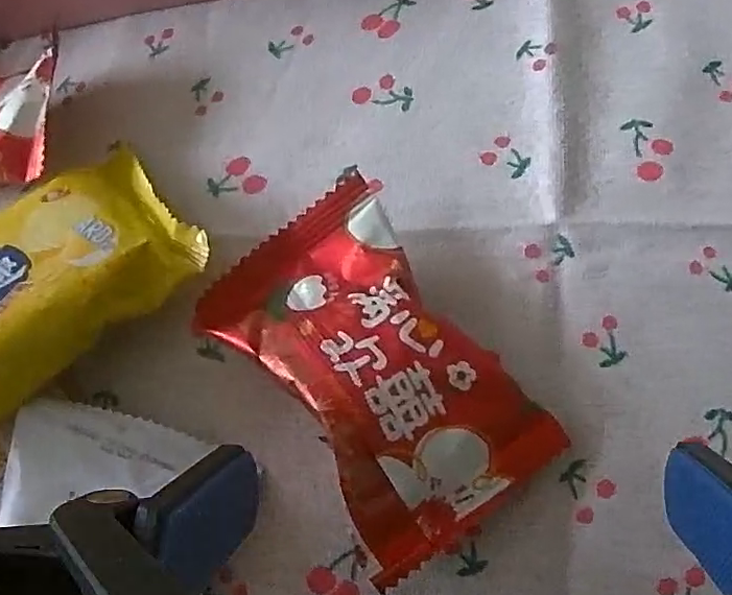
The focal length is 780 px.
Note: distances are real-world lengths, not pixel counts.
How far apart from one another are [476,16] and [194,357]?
123 millimetres

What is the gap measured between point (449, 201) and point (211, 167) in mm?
68

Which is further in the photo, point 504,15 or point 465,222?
point 504,15

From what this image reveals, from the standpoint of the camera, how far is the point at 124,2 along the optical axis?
0.238 m

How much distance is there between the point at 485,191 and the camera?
19.1 centimetres

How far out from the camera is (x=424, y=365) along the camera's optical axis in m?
0.158

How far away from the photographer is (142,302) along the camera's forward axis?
0.608 ft

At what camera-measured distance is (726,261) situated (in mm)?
170

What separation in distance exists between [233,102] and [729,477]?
0.170m

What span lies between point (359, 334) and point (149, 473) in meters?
0.060

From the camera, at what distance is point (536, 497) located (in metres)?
0.160

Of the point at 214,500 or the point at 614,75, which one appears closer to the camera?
the point at 214,500

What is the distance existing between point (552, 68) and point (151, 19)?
0.133m

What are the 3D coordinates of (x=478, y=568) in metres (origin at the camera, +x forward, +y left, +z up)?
(0.157, -0.023, -0.057)

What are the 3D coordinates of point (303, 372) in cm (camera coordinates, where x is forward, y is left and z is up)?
(15.9, 1.3, -1.5)

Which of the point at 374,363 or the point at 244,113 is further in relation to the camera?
the point at 244,113

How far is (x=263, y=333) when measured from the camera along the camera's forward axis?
171 mm

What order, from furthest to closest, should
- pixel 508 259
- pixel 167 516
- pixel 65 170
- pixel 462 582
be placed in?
pixel 65 170
pixel 508 259
pixel 462 582
pixel 167 516

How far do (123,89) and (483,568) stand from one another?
0.577ft

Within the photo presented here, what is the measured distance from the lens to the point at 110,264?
0.592 feet

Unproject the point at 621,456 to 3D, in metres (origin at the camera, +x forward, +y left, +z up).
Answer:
(0.159, -0.054, -0.035)

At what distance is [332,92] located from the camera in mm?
214

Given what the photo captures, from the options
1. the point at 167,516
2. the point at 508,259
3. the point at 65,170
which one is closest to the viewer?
the point at 167,516
